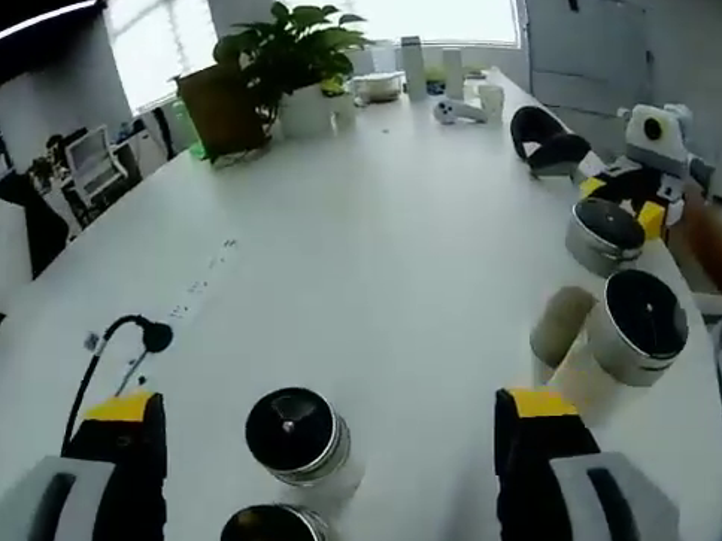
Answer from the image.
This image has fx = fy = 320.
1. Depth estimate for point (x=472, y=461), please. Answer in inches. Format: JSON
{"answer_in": 7}
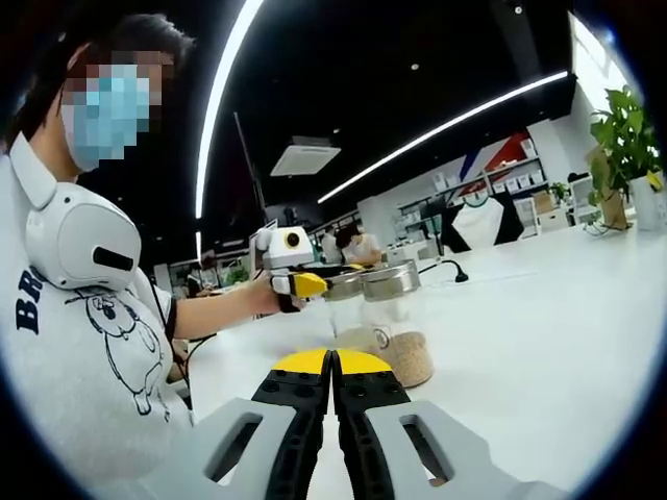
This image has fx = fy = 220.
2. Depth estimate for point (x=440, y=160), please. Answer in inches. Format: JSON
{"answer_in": 184}
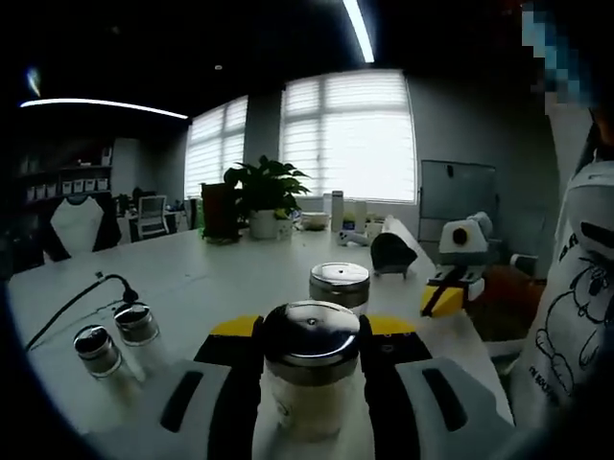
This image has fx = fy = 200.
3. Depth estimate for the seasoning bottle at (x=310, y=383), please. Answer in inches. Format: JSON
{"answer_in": 3}
